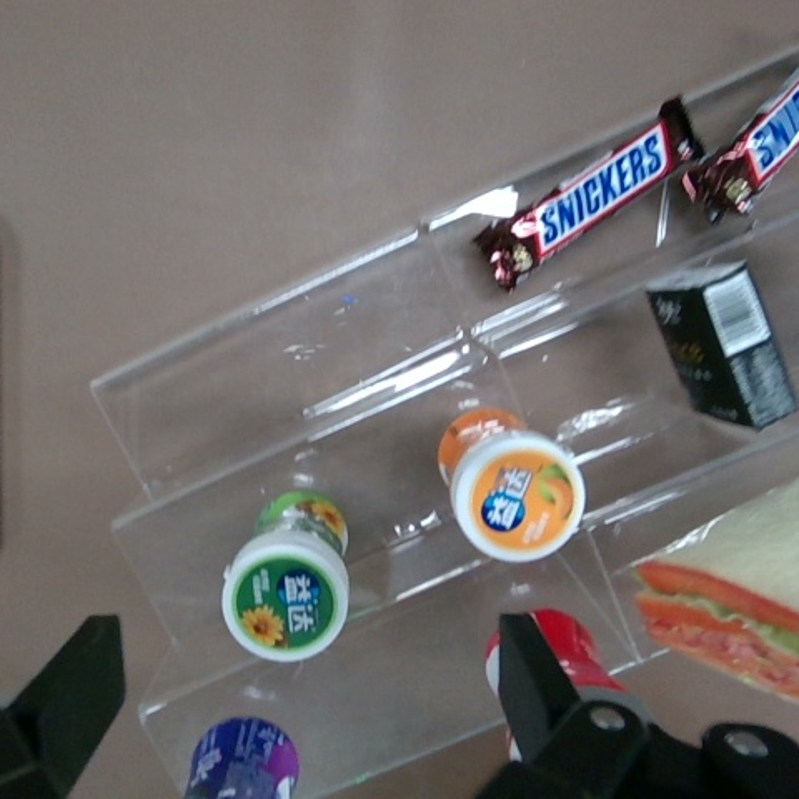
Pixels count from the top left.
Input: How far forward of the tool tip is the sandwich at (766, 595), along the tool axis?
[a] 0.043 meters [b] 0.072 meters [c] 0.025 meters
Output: b
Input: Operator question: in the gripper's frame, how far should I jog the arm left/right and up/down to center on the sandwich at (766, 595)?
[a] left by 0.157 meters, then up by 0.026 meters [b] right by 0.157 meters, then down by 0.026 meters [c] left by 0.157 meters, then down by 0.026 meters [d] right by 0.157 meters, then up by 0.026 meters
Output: b
